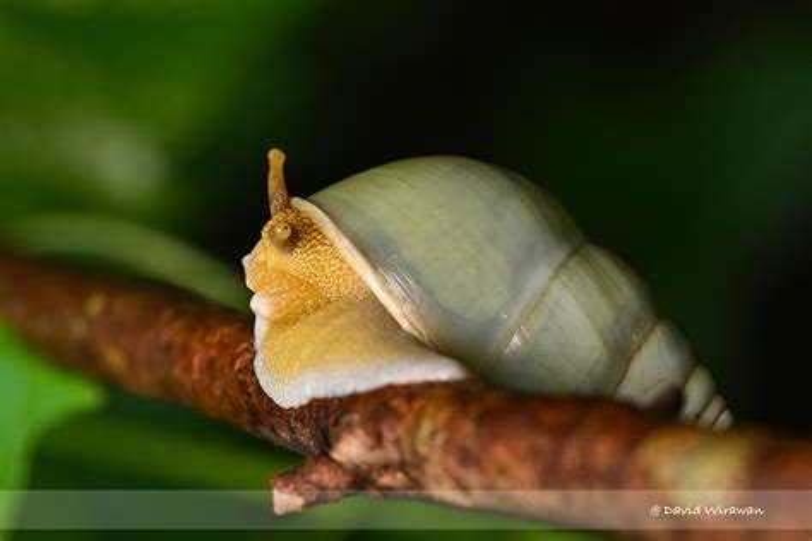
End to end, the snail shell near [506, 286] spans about 0.038 meters.
